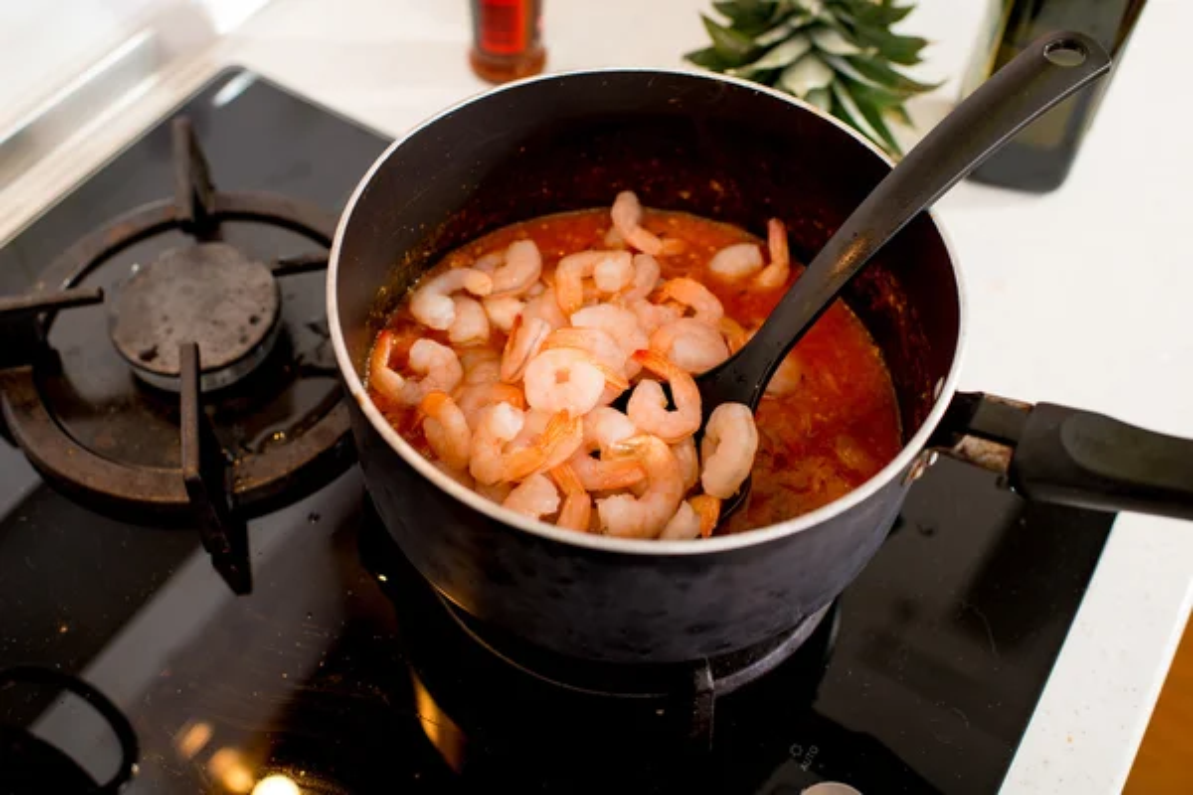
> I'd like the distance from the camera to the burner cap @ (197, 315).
604mm.
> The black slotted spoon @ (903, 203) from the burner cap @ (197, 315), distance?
244mm.
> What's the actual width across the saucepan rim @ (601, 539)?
163mm.
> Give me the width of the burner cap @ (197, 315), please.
59mm.
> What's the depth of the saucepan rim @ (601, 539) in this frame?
447mm.
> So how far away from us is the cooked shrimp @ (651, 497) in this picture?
527mm.
